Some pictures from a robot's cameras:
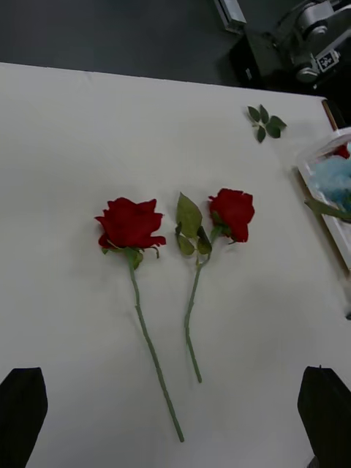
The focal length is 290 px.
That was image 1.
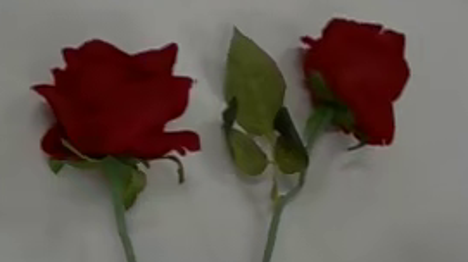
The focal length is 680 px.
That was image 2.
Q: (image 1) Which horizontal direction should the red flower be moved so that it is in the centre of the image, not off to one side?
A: left
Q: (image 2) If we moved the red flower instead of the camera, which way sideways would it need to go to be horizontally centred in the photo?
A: left
